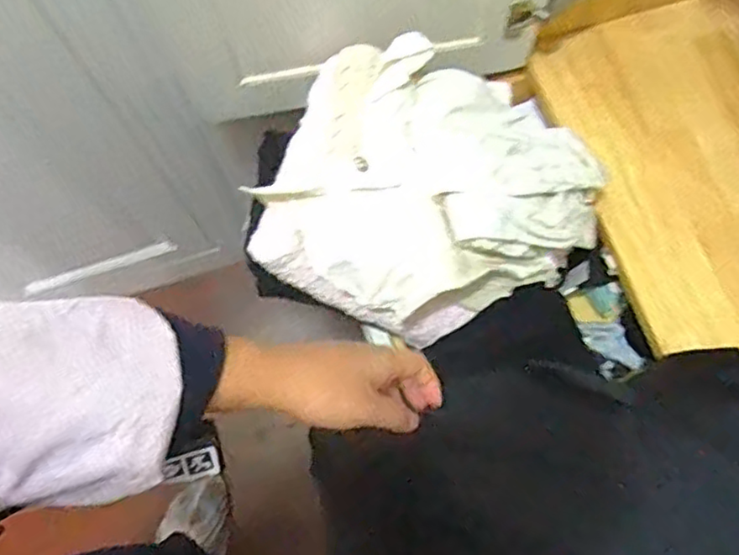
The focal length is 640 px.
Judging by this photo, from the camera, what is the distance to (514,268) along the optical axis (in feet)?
2.057

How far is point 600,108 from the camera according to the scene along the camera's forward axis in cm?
73.6

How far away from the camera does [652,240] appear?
27.92 inches

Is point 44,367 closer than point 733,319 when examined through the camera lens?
Yes

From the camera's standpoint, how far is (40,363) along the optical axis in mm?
307

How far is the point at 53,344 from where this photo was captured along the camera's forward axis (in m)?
0.314

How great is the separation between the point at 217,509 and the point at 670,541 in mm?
781

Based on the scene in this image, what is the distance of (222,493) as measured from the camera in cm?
113.4

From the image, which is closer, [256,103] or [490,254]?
[490,254]

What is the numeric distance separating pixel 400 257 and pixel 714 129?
0.440 meters

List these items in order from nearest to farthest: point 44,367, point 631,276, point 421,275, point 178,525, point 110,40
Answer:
point 44,367, point 421,275, point 110,40, point 631,276, point 178,525

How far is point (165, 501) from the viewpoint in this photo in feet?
3.671

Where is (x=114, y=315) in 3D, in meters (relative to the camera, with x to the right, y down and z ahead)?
(-0.136, 0.020, 0.341)

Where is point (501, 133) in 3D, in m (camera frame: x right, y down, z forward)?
(0.122, -0.133, 0.591)

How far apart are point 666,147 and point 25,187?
0.763m

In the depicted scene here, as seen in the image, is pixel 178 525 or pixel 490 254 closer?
pixel 490 254

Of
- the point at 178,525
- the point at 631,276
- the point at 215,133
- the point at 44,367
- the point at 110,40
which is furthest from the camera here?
the point at 178,525

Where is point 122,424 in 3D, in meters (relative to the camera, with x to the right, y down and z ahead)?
(-0.122, 0.072, 0.316)

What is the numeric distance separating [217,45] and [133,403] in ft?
1.493

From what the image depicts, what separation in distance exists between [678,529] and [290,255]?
429 millimetres

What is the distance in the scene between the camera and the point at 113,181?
80.5 cm

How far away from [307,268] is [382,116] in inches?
6.03

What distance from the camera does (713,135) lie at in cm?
73.7
